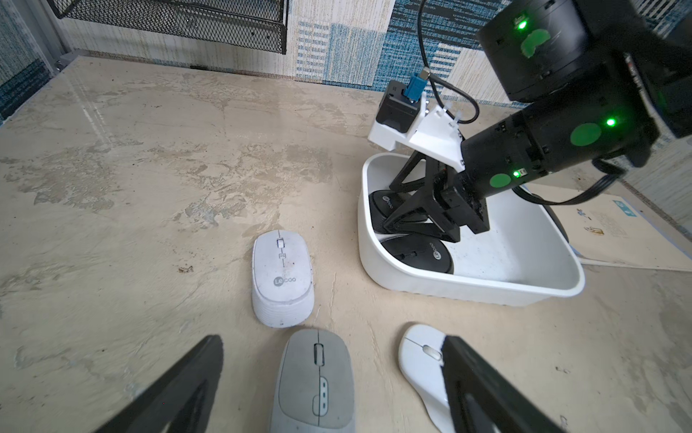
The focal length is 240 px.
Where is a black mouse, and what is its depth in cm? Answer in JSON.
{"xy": [421, 251], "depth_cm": 26.4}
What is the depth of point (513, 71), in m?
0.163
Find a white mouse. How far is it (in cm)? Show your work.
Location: (282, 268)
Opposite edges: (283, 230), (283, 327)
Size in the image = 327 − 230 = 97 px
True size ≈ 9.3 cm
Depth = focal length × true size ÷ size in the image = 240 × 9.3 ÷ 97 = 23.0 cm
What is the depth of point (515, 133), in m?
0.187
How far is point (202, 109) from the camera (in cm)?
40.0
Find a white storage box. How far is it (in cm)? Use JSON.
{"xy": [517, 265], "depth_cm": 31.9}
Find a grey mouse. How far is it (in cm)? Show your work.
Location: (315, 388)
Opposite edges: (276, 381), (353, 381)
Size in the image = 353 − 276 = 77 px
True size ≈ 5.7 cm
Depth = focal length × true size ÷ size in the image = 240 × 5.7 ÷ 77 = 17.8 cm
